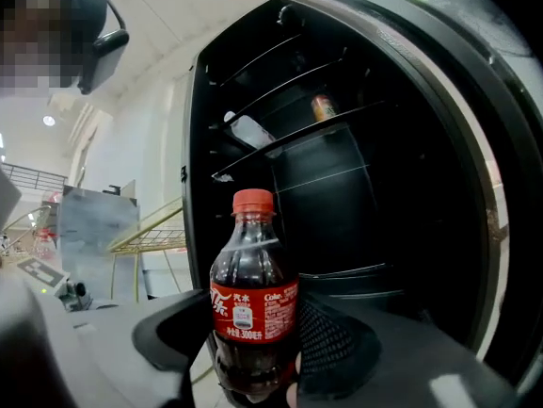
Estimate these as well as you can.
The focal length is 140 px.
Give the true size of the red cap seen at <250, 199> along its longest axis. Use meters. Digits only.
0.026
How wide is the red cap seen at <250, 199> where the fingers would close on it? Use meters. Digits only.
0.015
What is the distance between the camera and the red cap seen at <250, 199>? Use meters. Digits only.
0.091
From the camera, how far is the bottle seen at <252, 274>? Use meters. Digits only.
0.073
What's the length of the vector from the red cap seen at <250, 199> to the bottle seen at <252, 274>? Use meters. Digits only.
0.047
